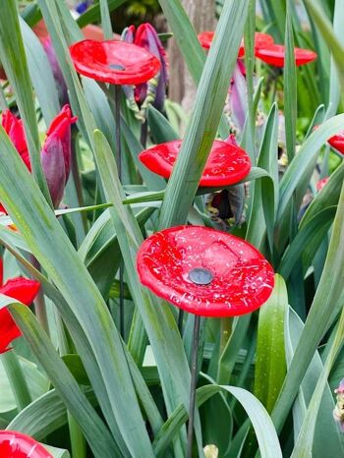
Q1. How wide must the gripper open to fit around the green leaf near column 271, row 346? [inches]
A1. 0.8 inches

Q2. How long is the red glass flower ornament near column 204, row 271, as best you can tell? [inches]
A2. 3.4 inches

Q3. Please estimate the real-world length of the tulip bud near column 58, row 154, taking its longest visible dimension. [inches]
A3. 2.9 inches

